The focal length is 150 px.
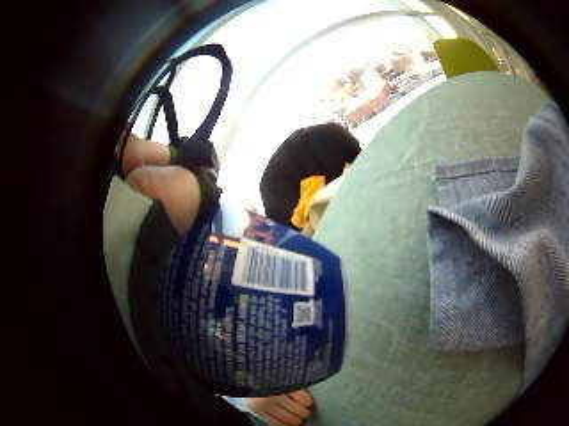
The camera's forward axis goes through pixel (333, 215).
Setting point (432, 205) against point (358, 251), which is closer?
point (432, 205)

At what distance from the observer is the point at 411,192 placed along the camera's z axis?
127mm

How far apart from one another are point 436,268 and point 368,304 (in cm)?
7.1

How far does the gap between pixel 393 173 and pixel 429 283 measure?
4.80 inches

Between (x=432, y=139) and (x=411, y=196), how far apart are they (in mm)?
79

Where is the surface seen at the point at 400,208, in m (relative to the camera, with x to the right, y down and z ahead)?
(0.065, -0.006, 0.131)

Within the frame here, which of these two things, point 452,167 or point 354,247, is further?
point 354,247

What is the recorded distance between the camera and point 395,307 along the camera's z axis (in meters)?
0.096

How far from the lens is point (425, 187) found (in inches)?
4.59

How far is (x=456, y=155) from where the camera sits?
99 millimetres

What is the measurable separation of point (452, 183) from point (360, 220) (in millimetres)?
109

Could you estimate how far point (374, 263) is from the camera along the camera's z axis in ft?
0.433

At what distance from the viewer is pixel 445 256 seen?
0.254 ft

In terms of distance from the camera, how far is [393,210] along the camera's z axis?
13.8 cm

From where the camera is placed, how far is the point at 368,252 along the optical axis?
0.142 metres

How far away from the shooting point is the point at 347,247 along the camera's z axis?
17.1 centimetres

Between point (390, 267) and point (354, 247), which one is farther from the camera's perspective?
point (354, 247)

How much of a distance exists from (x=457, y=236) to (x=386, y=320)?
8.7 centimetres

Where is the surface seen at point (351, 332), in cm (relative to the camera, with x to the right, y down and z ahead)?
(1.8, 11.9, 11.5)

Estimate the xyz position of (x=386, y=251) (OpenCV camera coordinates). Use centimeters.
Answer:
(4.9, 3.4, 12.7)

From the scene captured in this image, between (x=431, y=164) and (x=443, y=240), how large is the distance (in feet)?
0.266
